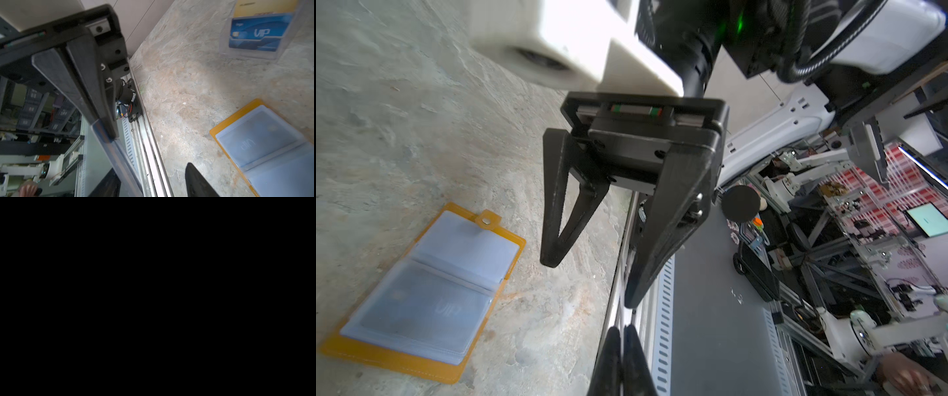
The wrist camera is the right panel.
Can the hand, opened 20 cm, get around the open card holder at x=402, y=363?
Yes.

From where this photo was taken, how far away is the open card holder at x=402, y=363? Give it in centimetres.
19.7

